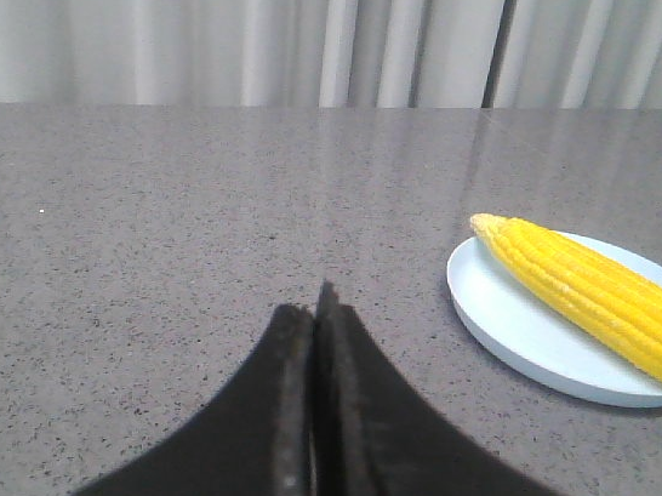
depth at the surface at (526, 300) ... 0.434 m
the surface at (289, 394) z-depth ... 0.084 m
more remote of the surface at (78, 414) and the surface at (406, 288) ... the surface at (406, 288)
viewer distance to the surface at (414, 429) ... 0.077 m
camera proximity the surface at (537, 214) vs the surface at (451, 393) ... the surface at (451, 393)
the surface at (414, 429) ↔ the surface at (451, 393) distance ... 0.286 m
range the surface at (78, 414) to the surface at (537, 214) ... 0.426 m
